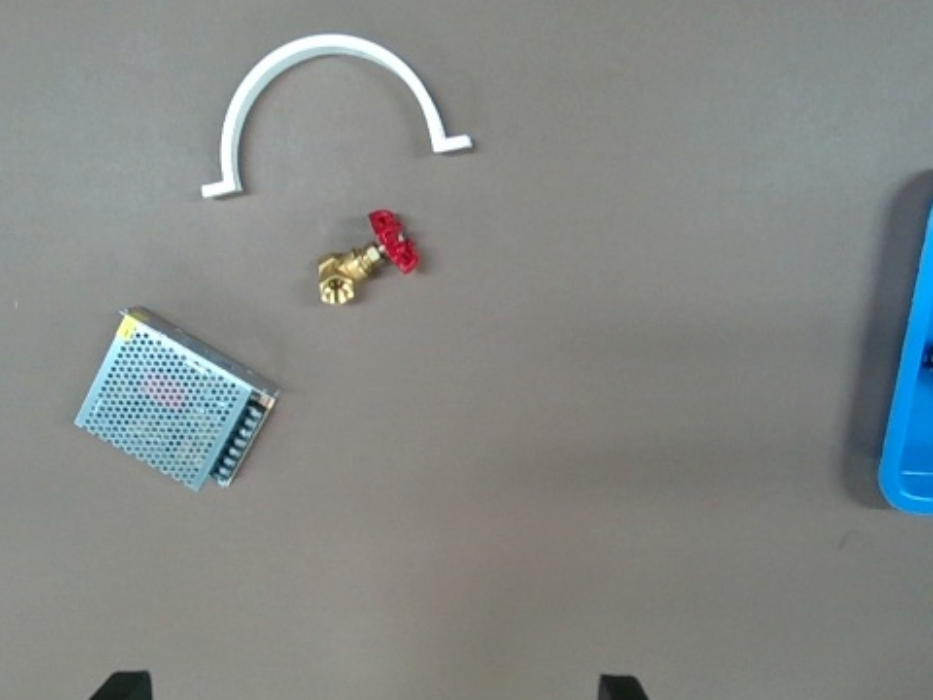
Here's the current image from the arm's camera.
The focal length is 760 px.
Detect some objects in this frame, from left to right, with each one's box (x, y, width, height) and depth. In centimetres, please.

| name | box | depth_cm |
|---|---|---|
| metal power supply | [76, 307, 204, 183] | 57.9 |
| brass valve | [319, 210, 101, 95] | 55.2 |

